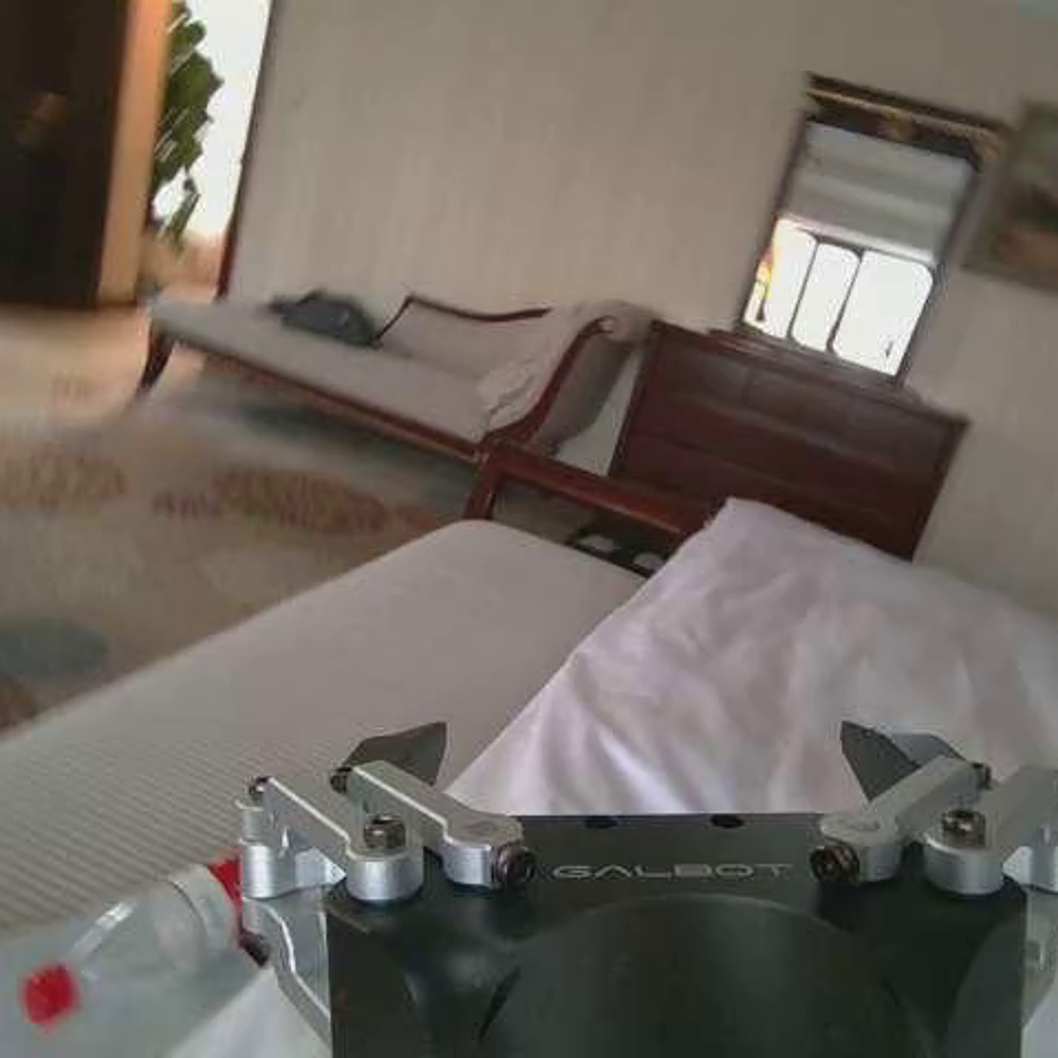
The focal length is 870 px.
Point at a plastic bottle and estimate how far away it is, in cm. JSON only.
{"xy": [162, 931], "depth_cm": 55.8}
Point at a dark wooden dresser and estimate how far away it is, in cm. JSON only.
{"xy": [735, 417], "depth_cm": 314.7}
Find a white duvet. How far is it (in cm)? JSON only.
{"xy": [710, 693], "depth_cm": 84.9}
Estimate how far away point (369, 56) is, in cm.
367.5
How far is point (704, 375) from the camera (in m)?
3.15
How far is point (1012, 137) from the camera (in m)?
3.14
